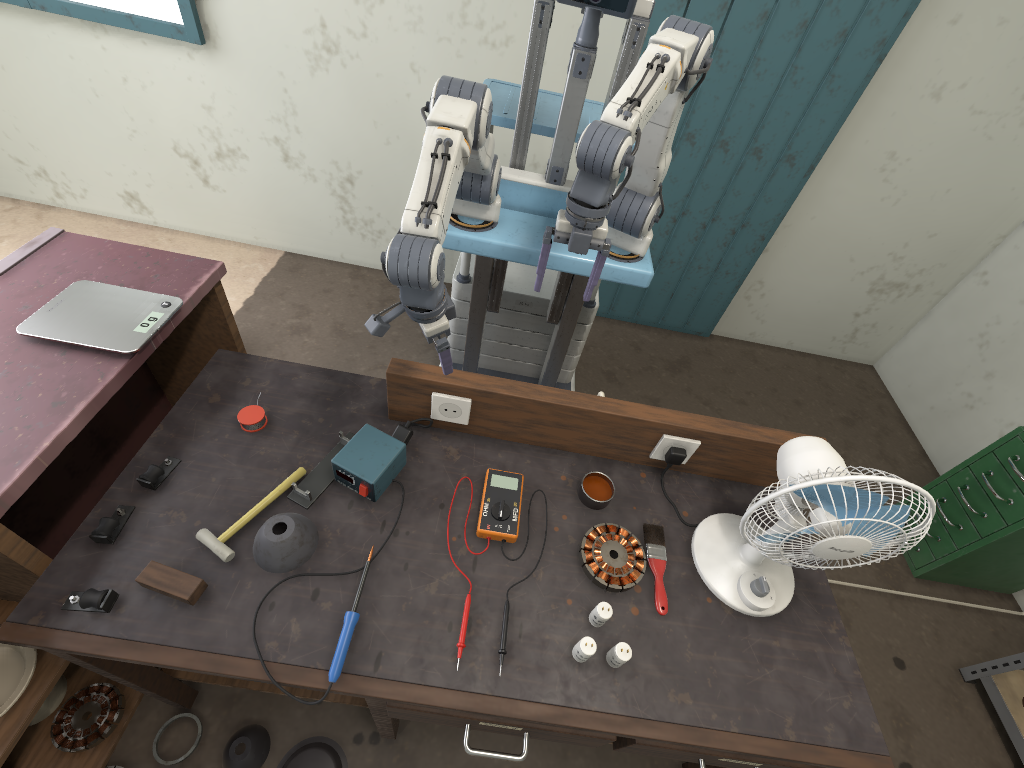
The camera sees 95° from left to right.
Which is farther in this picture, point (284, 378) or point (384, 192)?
point (384, 192)

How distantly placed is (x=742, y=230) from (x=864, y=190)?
0.497m

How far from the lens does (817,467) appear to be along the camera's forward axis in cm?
76.4

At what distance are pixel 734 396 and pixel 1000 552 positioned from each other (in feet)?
3.488

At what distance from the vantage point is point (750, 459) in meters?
1.038

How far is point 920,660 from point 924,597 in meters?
0.257

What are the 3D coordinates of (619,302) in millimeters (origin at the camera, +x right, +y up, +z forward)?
(579, 439, 2516)

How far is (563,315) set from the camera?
1.514 metres

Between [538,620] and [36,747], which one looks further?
[36,747]

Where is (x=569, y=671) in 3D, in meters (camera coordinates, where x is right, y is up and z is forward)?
(0.097, -0.483, 0.785)

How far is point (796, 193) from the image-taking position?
202.1cm

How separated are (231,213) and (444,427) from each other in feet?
6.935

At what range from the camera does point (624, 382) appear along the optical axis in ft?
7.503

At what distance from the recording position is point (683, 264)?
231.3cm

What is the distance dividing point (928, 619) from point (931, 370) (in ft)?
4.166

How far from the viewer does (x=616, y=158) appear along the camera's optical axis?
0.641 m

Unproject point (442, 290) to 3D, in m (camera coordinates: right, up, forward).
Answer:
(-0.100, 0.134, 0.670)

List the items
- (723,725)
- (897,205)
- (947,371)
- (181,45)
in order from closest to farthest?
(723,725), (181,45), (897,205), (947,371)

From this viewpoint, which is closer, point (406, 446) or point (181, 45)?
point (406, 446)

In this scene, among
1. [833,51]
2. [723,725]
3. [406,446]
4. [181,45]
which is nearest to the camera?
[723,725]

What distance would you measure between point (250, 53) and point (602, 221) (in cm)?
197.7

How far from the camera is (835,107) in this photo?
177.2 cm

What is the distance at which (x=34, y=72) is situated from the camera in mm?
2017
